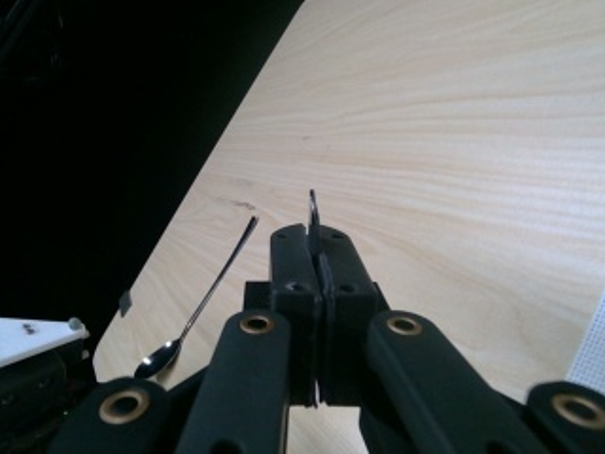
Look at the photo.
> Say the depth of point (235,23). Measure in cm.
Its depth is about 114 cm.
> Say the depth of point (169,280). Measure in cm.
Its depth is about 46 cm.
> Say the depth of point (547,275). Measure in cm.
Its depth is about 18 cm.
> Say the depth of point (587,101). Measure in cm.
Its depth is about 21 cm.
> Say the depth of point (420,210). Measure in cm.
Its depth is about 25 cm.
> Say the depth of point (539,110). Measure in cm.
Its depth is about 22 cm.
